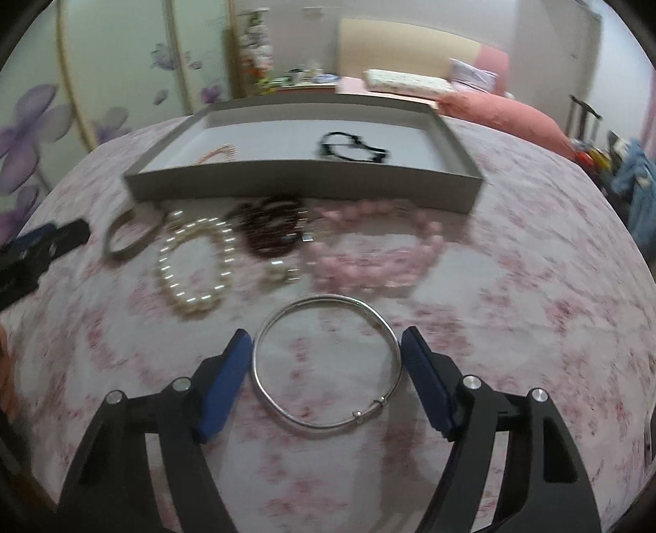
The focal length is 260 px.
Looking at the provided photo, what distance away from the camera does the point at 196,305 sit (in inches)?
5.11

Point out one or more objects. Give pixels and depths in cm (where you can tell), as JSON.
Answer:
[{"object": "thin silver bangle", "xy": [326, 364]}, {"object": "silver cuff", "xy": [131, 236], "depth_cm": 17.5}, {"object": "large pearl bracelet", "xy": [195, 264]}, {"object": "grey tray", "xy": [304, 180], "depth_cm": 17.8}]

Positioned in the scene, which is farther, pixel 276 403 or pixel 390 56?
pixel 390 56

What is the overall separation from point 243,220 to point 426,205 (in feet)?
0.45

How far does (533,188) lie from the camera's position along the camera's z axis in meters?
0.22

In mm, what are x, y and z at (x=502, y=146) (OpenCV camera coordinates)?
(265, -183, 291)

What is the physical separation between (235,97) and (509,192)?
2.31 metres

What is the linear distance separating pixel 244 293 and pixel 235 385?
2.46 inches

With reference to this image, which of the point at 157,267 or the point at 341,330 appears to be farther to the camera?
the point at 157,267

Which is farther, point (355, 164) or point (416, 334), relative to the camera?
point (355, 164)

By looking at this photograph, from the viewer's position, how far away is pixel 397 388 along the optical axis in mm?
107

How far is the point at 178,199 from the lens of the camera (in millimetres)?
202

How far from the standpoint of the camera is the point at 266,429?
0.10 m

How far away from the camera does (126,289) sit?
14.1 centimetres

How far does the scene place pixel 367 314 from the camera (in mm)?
132

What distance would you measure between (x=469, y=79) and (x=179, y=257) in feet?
7.56

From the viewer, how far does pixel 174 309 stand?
0.436ft

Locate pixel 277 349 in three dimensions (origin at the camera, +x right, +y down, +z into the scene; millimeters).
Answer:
(-25, 41, 120)
